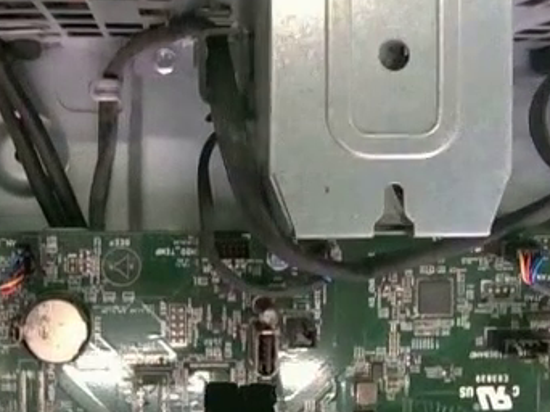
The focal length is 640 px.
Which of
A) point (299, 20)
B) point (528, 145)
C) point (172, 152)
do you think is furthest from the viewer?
point (528, 145)

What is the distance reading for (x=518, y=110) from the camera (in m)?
0.234

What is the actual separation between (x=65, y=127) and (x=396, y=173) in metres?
0.127

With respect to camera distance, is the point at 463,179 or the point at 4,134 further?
the point at 4,134

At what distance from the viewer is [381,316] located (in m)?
0.218

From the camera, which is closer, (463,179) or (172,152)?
(463,179)

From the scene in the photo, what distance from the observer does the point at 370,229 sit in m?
0.129

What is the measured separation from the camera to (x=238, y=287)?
208 millimetres

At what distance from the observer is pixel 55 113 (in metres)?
0.209

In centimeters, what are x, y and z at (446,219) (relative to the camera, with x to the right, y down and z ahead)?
(3.3, 0.2, 13.1)

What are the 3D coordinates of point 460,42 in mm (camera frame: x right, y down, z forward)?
(36, -32, 128)

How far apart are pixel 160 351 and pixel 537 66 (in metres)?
0.164

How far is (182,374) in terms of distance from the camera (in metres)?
0.208

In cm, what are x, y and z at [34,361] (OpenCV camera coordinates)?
(-7.7, 5.0, 19.9)

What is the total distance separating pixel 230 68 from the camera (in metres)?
0.139

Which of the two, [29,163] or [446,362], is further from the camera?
[446,362]

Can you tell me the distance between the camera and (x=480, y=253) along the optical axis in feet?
0.727

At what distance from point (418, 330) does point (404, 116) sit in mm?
111

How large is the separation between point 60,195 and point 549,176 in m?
0.169

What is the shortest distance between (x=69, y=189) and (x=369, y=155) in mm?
118

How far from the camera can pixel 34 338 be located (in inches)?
7.60

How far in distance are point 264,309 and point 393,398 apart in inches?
2.21

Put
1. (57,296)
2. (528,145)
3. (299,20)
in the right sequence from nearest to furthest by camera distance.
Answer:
(299,20), (57,296), (528,145)
